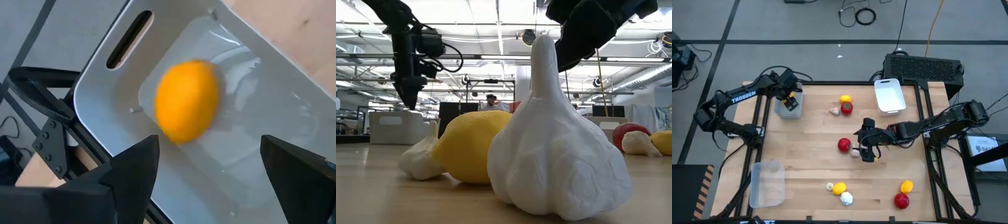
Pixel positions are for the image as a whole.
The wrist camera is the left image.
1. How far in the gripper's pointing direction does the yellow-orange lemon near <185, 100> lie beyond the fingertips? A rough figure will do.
7 cm.
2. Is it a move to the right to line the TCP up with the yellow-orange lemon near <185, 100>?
Nope.
